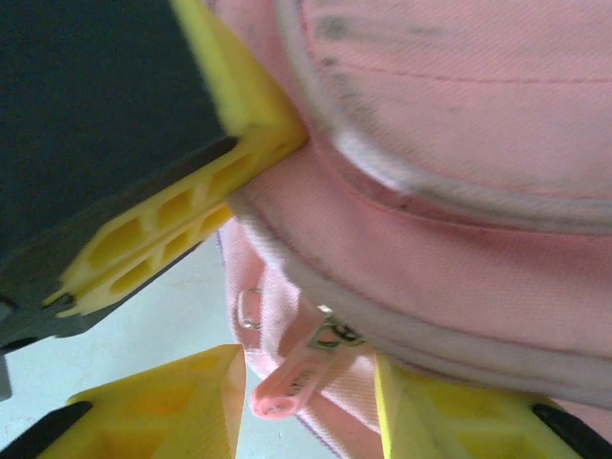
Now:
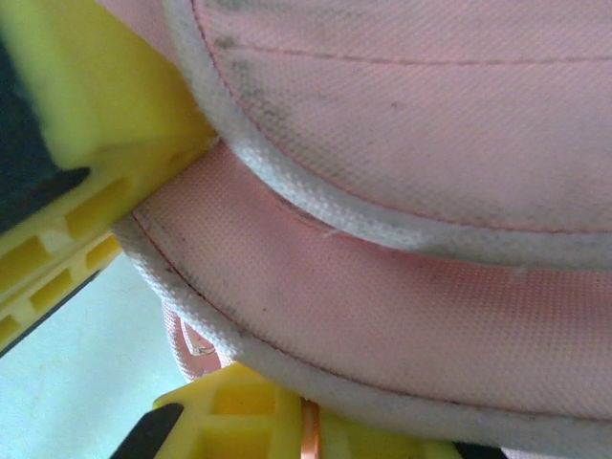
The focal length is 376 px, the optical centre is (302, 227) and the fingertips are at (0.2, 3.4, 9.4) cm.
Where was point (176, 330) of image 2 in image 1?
[235, 305]
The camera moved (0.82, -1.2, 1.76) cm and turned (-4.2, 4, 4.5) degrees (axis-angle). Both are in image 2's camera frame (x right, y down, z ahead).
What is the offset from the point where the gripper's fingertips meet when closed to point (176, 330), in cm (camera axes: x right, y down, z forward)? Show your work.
Match in image 1: (235, 305)
Lens distortion: small
Corrected for the turn = (235, 305) rotated by (4.2, -4, -4.5) degrees = (214, 284)
Parallax in y = 284 - 330 = -46 px
Pixels from centre = 284 - 227 = 57 px
Depth = (focal length * move down - pixels from centre * move ahead) / parallax = (376 * (-1.2) - 57 * 1.76) / (-46) = (-451.2 - 100.32) / (-46) = -551.52 / (-46) = 12.0 cm
Right of the camera = (x - centre x) * depth / focal length = (176 - 302) * 12.0 / 376 = -4.0 cm
Down from the camera = (y - centre y) * depth / focal length = (330 - 227) * 12.0 / 376 = 3.3 cm
Offset = (right, down, depth) - fingertips = (-4.0, 3.3, 12.0) - (0.2, 3.4, 9.4) = (-4.2, -0.1, 2.6) cm
Would the fingertips close on that exact spot? no
